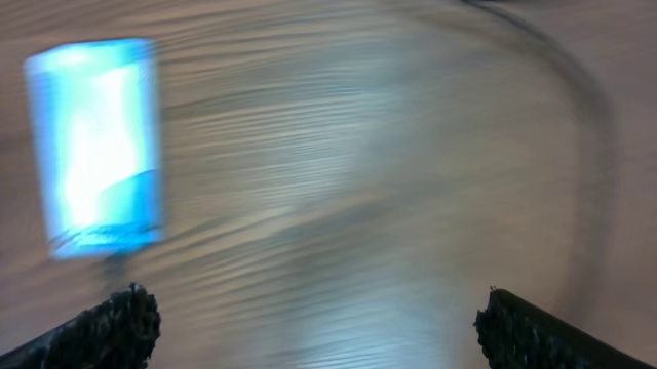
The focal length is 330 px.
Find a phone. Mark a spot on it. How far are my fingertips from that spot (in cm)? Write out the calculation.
Where the fingertips would meet: pixel (324, 305), depth ≈ 9.5 cm
Phone: pixel (92, 82), depth ≈ 25.4 cm
Forward = object depth - fingertip depth = 25.4 - 9.5 = 15.9 cm
Right of the fingertips ≈ -17.9 cm
Down from the fingertips ≈ -11.3 cm
Straight-line distance = √(forward² + right² + down²) = √(15.9² + (-17.9)² + (-11.3)²) = 26.5 cm
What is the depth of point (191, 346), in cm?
25.8
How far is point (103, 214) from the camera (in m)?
0.258
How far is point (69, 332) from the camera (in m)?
0.067
